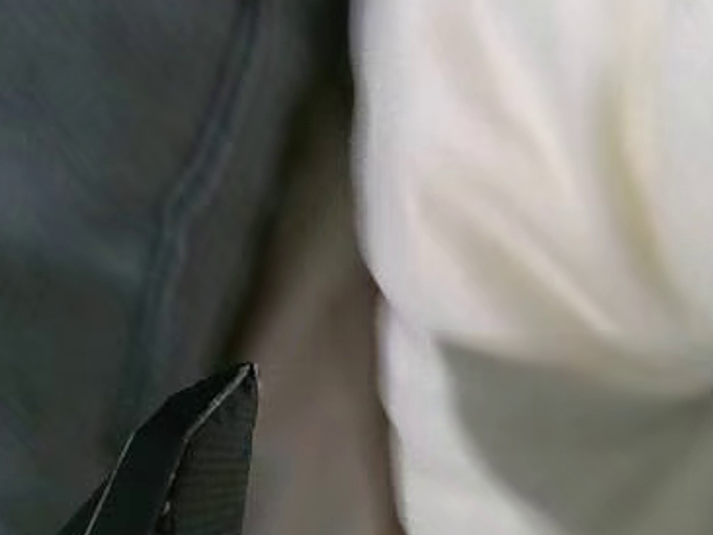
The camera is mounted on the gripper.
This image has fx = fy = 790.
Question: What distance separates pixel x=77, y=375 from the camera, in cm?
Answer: Roughly 13.7 cm.

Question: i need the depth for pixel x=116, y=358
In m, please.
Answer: Roughly 0.138 m.

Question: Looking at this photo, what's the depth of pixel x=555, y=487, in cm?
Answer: Roughly 13.1 cm.

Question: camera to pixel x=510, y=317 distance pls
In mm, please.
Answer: Roughly 120 mm.

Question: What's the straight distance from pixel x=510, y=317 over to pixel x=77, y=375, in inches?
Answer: Roughly 2.9 in.

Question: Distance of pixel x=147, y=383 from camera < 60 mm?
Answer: No.

